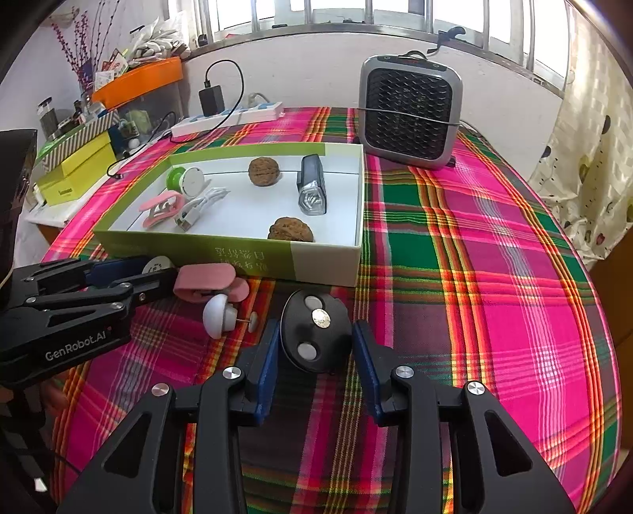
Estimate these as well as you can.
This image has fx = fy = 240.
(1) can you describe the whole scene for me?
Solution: a round table by a window is covered with a bright plaid cloth, with an open box of small items and a grey boxy appliance on it. black robot grippers reach in from the bottom and the left. there are storage boxes stacked on the left and a patterned curtain on the right.
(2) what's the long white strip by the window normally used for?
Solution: plugging in electrical devices
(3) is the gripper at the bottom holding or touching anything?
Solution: a dark rounded object with silvery circles on it is between its fingers, but it's hard to tell if it's firmly gripped.
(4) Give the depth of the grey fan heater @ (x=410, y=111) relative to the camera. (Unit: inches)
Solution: 8.1 inches.
